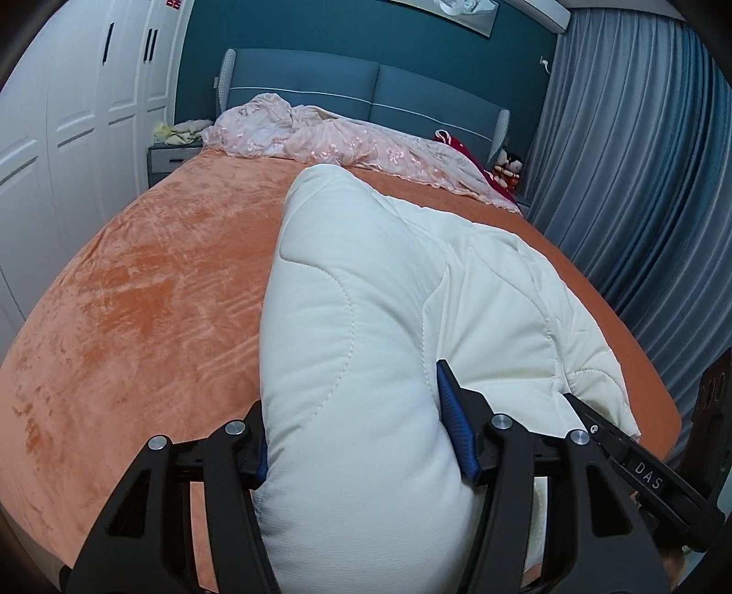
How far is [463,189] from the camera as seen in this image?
1.370 m

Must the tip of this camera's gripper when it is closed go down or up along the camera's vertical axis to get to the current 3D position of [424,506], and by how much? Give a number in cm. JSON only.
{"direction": "down", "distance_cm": 2.6}

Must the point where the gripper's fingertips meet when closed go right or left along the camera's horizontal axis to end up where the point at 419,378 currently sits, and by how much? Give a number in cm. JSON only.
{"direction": "right", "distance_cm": 2.0}

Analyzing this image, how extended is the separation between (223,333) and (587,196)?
1.998 m

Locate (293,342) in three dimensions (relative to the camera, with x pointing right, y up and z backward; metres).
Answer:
(-0.026, -0.016, -0.099)

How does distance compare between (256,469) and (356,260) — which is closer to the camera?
(256,469)

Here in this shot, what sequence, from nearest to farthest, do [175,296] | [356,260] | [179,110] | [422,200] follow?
[356,260]
[175,296]
[422,200]
[179,110]

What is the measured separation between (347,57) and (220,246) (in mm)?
1550

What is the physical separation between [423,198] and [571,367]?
1.061m

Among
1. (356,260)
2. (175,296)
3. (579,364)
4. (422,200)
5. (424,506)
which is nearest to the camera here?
(424,506)

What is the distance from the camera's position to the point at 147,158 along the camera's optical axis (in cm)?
122.5

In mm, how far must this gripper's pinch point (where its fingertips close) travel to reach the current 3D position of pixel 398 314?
35

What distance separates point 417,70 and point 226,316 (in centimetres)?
186.4

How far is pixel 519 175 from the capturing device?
1.933 m

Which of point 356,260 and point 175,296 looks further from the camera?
point 175,296

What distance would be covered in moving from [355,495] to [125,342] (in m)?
0.429

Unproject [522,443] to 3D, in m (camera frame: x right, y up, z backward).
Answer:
(0.044, -0.041, -0.064)

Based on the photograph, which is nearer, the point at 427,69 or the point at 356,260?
the point at 356,260

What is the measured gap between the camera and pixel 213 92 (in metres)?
1.287

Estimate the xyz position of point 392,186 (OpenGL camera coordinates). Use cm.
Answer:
(11.2, 47.3, -113.3)

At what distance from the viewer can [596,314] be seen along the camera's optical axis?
72.4 centimetres

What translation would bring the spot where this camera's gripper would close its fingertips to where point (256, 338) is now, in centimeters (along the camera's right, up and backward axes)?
(-16.1, -2.5, -26.2)

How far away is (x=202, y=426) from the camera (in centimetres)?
26.6

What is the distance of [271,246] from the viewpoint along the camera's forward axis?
58.4 centimetres

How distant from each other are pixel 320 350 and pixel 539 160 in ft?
8.070

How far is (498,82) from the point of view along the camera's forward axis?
1447mm

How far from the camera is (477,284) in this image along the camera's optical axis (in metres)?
0.158
